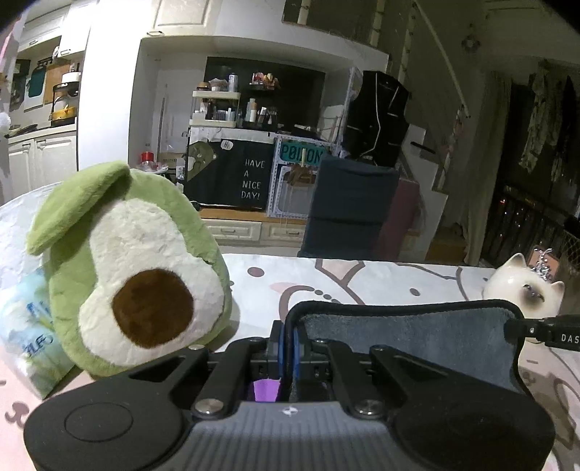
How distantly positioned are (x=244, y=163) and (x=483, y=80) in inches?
103.94

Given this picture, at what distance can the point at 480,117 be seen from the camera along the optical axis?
6.791ft

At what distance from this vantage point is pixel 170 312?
0.663 feet

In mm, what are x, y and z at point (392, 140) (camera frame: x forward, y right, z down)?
(1716, 748, -904)

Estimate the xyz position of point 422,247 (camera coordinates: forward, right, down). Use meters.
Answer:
(2.378, 1.275, -0.167)

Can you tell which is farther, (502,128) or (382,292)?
(502,128)

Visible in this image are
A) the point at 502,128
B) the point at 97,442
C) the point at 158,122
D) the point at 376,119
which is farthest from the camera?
the point at 502,128

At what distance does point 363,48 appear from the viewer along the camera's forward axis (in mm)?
1358

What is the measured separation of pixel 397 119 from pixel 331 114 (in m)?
0.500

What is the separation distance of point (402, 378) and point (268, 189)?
1943 millimetres

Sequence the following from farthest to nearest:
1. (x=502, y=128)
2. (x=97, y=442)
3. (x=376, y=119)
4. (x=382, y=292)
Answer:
(x=502, y=128)
(x=376, y=119)
(x=382, y=292)
(x=97, y=442)

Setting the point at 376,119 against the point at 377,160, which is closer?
the point at 376,119

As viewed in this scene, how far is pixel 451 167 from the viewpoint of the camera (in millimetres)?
2146

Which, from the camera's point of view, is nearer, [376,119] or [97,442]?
[97,442]

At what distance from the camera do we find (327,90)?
1.858m

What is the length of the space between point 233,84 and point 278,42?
1.398 feet

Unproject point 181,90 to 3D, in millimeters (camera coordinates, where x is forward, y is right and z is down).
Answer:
(1700, -850, -1378)

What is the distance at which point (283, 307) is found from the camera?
33.5 cm

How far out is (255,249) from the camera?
2001 millimetres

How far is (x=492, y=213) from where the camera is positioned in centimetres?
232.1

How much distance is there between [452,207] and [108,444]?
10.618 ft

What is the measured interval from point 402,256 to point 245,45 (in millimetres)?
2185

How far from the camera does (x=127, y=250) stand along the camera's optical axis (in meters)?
0.183
